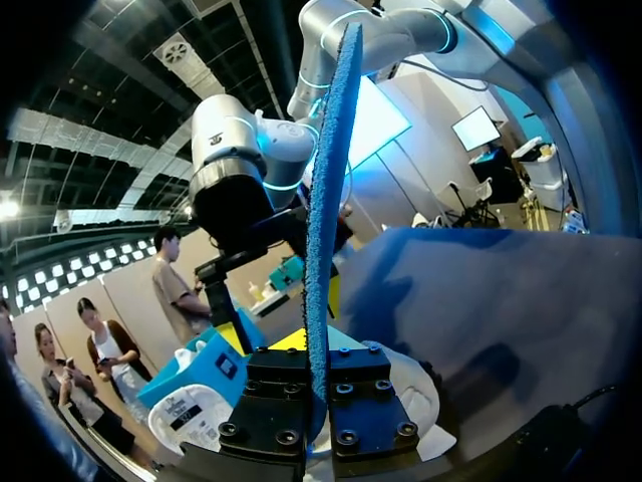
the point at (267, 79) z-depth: 392.6cm.
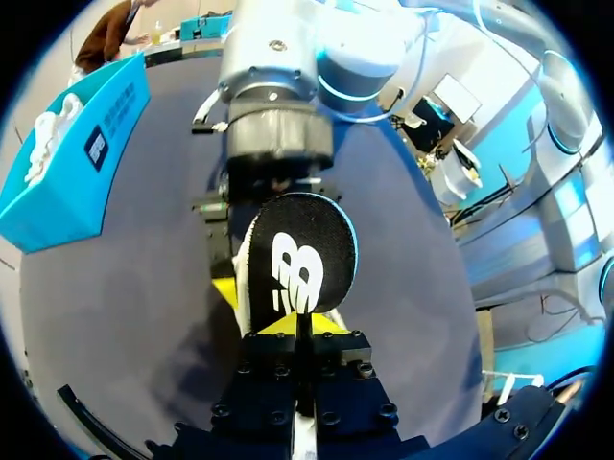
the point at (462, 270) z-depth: 33.7cm.
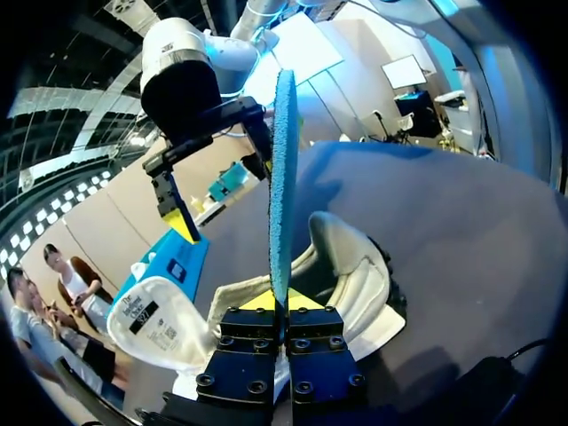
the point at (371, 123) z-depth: 156.6cm.
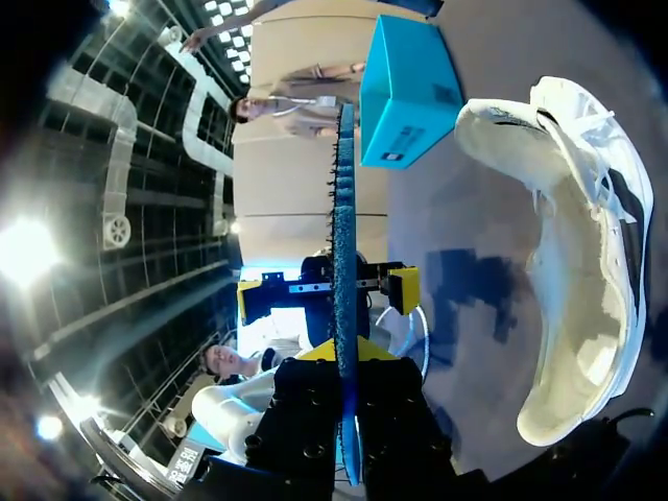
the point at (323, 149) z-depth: 164.9cm.
